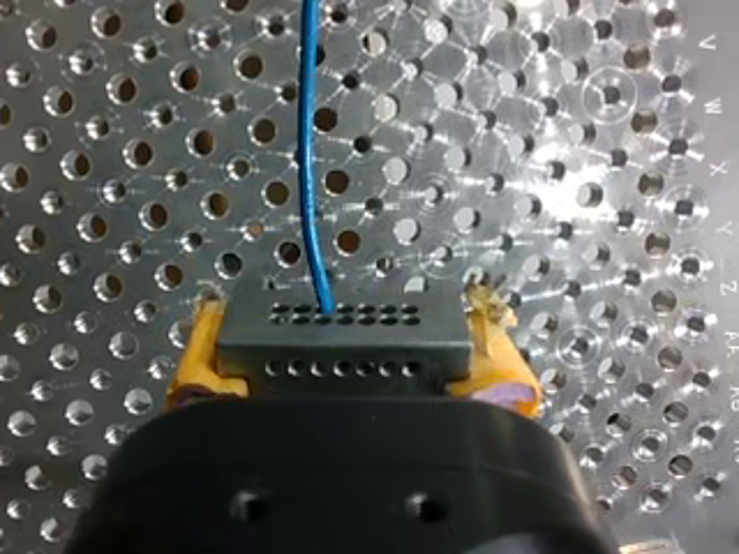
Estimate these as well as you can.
Relative to the camera, pixel <264, 236> sits at a depth of 226 mm.
Relative to the camera, pixel <95, 93> sits at a depth of 215 mm.
Relative to the camera, pixel <359, 54> sits at a depth of 218 mm.
